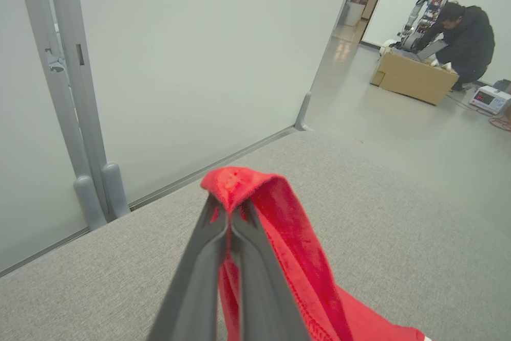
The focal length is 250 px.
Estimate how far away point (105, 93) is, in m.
0.490
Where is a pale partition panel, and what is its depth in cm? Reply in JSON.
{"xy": [179, 77], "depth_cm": 59.2}
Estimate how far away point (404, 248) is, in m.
0.349
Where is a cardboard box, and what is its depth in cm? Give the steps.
Position in the image: (413, 77)
Edges: (378, 66), (449, 91)
Size in pixels = √((449 - 378)² + (91 - 66)²) = 75 px
Actual size ≈ 60.9 cm
Distance = focal length × actual size / size in pixels = 250 × 60.9 / 75 = 203.0 cm
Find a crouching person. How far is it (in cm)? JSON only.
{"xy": [467, 35], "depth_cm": 227.2}
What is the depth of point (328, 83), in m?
2.179
